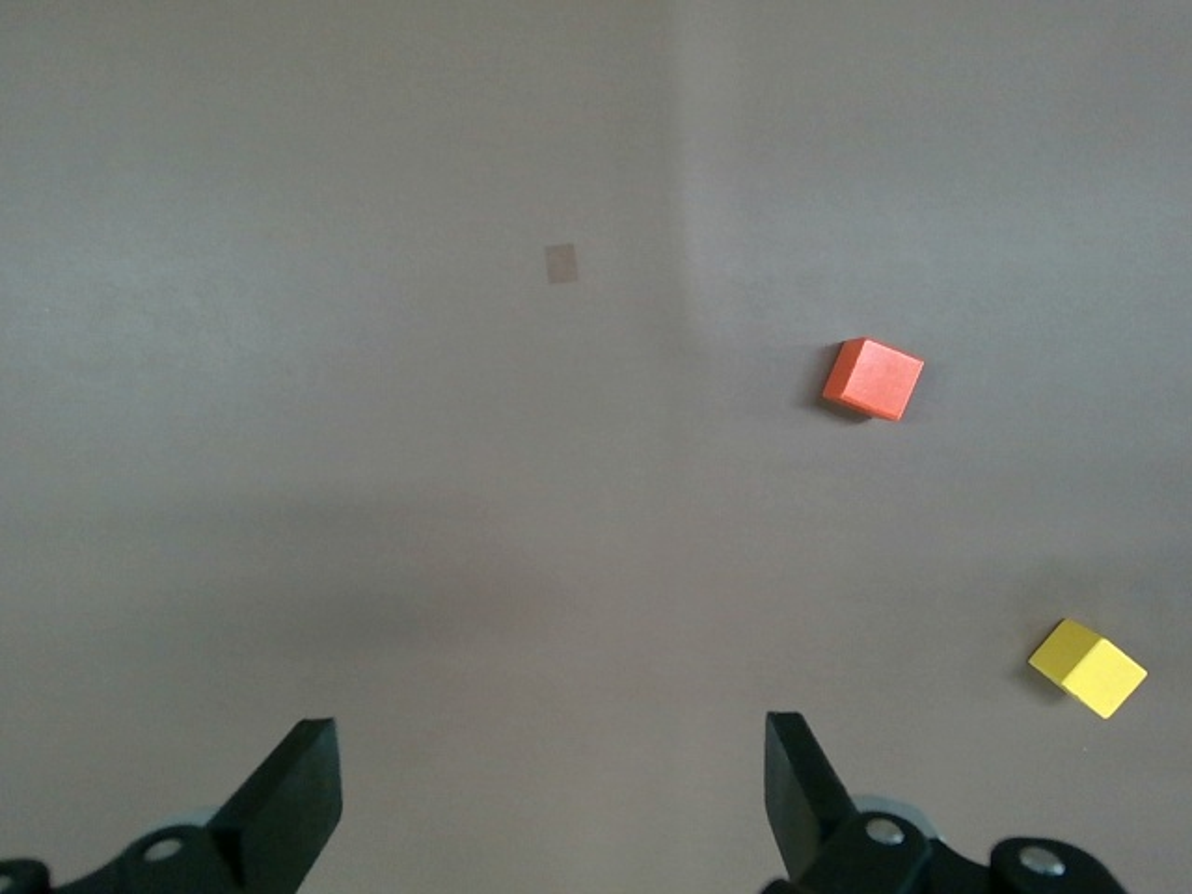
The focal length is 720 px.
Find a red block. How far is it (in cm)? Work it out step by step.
Position in the image: (876, 377)
Endpoints: (835, 363), (911, 393)
Size in pixels = sqrt((911 - 835)^2 + (393 - 363)^2) = 82 px
True size: about 6.1 cm
Distance from the camera = focal length * true size / size in pixels = 720 * 6.1 / 82 = 53.6 cm
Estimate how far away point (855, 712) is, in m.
0.621
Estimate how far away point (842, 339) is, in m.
0.584
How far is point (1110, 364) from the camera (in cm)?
58.9
